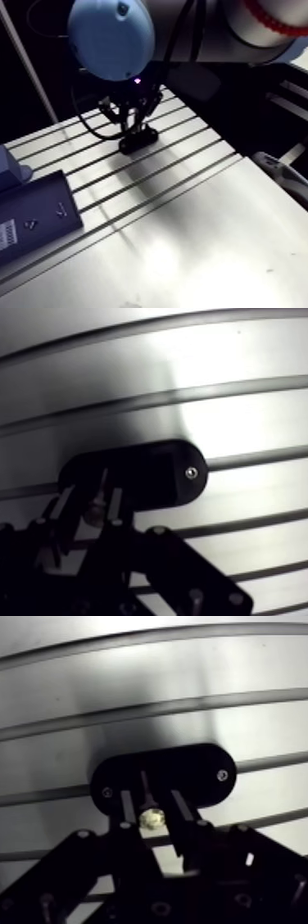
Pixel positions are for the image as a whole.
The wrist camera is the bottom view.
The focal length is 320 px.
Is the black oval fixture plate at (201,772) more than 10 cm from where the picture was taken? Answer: Yes
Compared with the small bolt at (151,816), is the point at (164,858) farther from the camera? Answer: Yes
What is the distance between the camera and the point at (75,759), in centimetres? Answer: It's about 21.4 cm away.
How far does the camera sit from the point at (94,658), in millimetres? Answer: Maybe 195 mm.
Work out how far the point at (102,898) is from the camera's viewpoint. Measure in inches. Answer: That's 10.0 in.
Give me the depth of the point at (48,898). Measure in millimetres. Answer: Depth: 90 mm.
